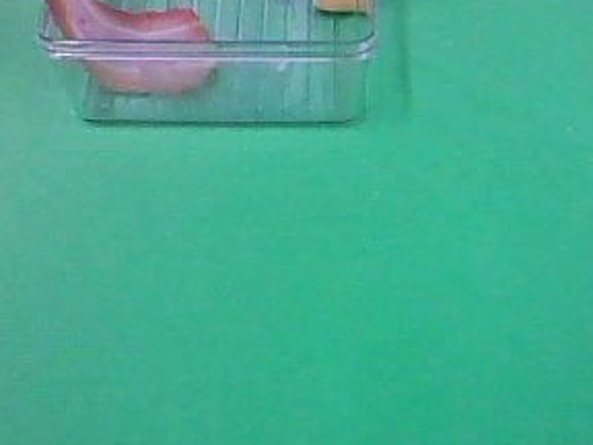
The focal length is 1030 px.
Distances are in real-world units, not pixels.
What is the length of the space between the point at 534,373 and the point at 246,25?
0.211m

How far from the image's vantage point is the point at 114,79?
16.84 inches

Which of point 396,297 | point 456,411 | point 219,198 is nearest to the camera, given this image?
point 456,411

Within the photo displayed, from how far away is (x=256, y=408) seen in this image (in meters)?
0.361

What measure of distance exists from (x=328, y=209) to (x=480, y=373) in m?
0.092

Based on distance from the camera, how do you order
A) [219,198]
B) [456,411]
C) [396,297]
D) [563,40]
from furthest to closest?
1. [563,40]
2. [219,198]
3. [396,297]
4. [456,411]

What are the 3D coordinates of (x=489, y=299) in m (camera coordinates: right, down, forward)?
(0.073, 0.029, 0.385)

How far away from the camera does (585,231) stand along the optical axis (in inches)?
15.83

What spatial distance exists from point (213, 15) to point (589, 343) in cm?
22.8

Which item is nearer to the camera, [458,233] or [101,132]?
[458,233]

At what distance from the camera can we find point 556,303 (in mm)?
383

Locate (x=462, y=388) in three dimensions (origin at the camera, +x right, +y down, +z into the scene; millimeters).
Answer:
(59, 59, 363)

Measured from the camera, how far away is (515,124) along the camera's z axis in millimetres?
436

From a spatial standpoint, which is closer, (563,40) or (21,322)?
(21,322)

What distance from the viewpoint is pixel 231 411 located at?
14.18 inches

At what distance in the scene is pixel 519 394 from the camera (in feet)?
1.183

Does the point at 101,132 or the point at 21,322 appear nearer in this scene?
the point at 21,322

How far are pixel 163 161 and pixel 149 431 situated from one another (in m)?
0.121

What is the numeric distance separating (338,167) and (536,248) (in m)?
0.087

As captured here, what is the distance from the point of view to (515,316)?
380 millimetres

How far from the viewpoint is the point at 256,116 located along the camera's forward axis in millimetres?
438

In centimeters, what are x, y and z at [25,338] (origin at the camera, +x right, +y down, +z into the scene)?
(-9.9, 4.3, 38.0)
